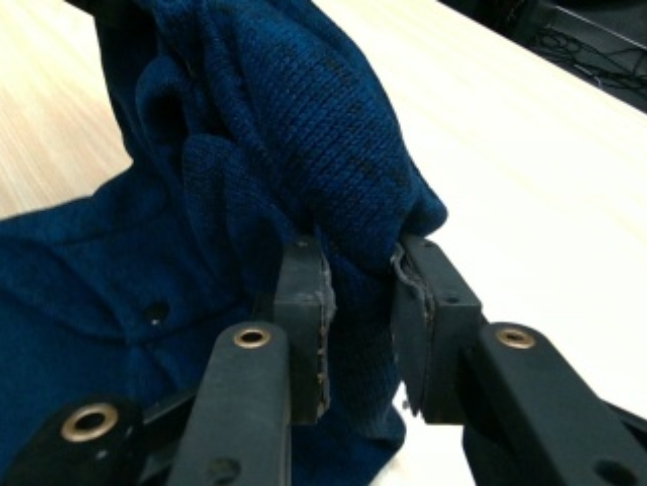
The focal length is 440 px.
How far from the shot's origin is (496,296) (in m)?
0.250

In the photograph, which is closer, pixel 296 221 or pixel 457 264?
pixel 296 221

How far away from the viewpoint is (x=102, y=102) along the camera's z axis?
318 mm

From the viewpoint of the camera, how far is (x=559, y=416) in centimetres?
5.3

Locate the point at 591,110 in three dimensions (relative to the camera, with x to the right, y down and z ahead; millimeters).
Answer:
(242, -120, 395)

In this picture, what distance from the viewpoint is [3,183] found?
259mm

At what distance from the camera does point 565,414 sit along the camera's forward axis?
0.176 feet

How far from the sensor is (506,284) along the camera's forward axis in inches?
10.08

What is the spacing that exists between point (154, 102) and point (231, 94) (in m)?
0.046

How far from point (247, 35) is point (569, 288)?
24.0 centimetres

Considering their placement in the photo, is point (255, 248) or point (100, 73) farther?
point (100, 73)

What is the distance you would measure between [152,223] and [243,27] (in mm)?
158

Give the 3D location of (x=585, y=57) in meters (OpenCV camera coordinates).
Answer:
(1.123, -0.794, 1.877)

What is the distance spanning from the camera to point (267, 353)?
6.6 centimetres

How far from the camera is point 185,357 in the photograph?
0.634 feet

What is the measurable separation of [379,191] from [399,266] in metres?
0.017

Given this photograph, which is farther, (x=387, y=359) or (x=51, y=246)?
(x=51, y=246)

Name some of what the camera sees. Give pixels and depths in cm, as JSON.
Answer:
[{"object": "small dark button", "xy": [158, 310], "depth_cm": 20.5}, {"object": "blue knit", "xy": [318, 152], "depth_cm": 9.2}]
